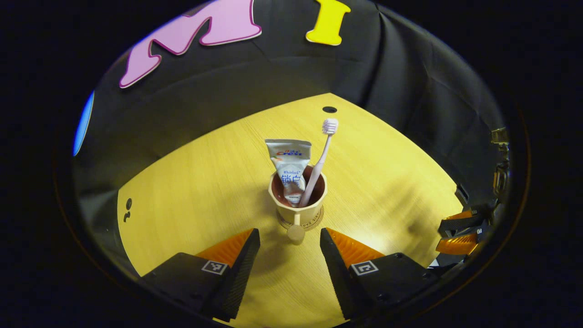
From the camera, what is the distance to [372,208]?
0.845 ft

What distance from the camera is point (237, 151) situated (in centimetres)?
36.8

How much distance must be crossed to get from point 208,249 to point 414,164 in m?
0.50

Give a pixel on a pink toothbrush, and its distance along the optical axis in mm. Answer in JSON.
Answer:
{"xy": [314, 176], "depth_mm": 177}

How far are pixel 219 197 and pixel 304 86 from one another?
481 mm

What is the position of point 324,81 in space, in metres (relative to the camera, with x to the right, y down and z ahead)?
(0.131, -0.381, 0.460)

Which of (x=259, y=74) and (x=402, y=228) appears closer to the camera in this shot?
(x=402, y=228)

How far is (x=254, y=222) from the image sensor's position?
0.836 ft

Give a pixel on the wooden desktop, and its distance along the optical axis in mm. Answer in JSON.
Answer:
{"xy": [205, 182], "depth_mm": 312}

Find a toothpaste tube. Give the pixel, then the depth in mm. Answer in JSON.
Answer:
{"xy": [290, 166], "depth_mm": 168}

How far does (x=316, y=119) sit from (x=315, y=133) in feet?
0.27

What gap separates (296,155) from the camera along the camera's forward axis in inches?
6.40

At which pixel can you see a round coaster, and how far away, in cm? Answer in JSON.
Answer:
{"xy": [319, 219], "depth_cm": 25.4}

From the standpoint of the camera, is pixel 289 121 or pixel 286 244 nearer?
pixel 286 244

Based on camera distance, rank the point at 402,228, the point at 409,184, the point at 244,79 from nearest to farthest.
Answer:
the point at 402,228 < the point at 409,184 < the point at 244,79

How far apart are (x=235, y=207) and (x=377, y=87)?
82.4 cm

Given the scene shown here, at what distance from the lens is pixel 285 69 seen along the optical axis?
34.7 centimetres

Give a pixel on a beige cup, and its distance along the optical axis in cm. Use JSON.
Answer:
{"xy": [298, 212], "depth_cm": 16.3}

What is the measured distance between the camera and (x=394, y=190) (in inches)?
10.93

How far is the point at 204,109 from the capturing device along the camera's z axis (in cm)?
32.8

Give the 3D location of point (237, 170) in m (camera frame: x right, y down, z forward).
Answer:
(-0.127, 0.005, 0.332)

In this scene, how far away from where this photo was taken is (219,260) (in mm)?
72
